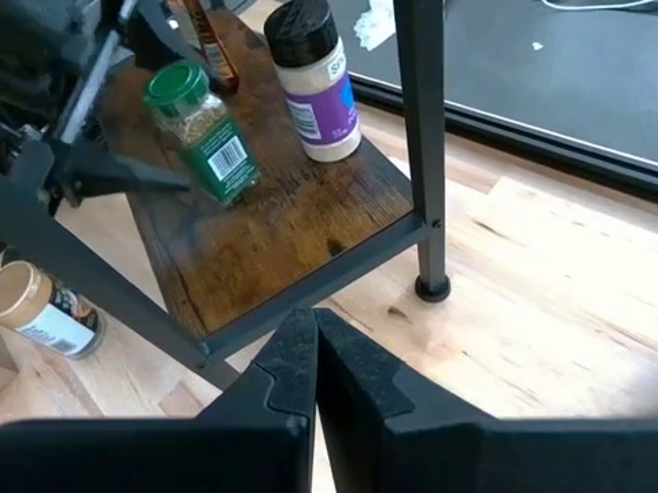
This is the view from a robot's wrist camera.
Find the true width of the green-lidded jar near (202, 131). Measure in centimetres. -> 4.4cm.
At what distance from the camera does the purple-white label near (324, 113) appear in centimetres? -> 31.8cm.
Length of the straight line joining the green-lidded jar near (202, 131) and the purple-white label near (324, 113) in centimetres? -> 8.8cm.
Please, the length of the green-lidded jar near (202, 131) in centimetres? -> 10.9cm.
